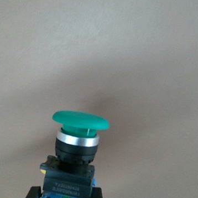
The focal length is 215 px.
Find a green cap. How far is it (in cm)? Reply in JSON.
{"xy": [80, 120], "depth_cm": 14.0}
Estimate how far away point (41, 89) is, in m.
0.28
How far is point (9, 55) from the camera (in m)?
0.27
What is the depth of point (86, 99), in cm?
28.6
